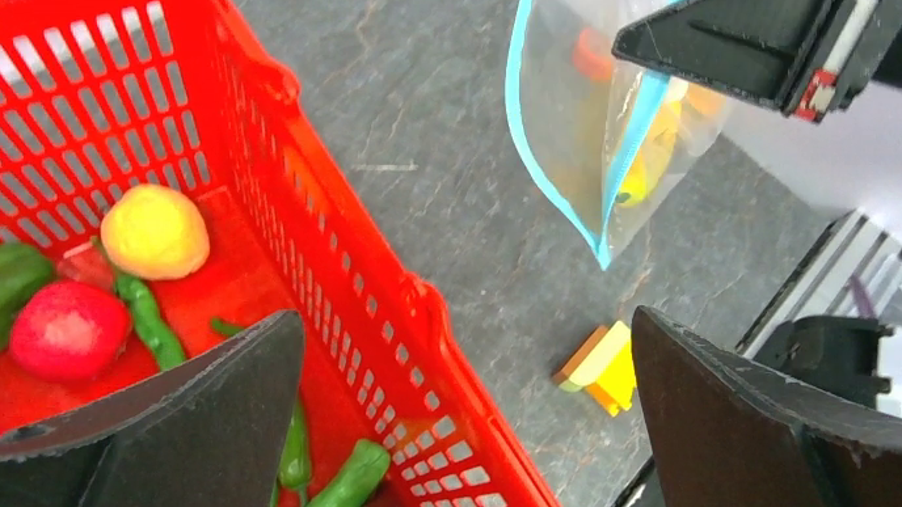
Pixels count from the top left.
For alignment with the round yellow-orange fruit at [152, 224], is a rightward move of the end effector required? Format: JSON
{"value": false}
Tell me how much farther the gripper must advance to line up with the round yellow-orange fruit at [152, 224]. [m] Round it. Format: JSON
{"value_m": 0.23}
